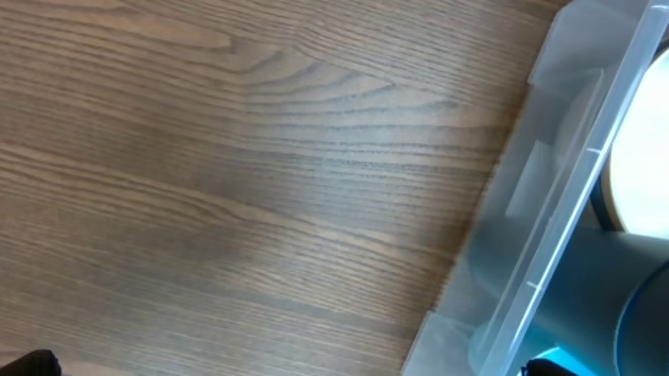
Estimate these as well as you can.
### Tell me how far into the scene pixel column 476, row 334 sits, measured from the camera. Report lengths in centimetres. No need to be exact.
around 31 cm

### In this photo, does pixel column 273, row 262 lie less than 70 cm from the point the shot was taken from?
yes

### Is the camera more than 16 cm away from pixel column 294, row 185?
yes

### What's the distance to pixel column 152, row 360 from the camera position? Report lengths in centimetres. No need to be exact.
around 38 cm

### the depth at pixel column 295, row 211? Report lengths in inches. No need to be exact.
around 15 in

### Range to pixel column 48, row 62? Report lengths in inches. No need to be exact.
around 14 in

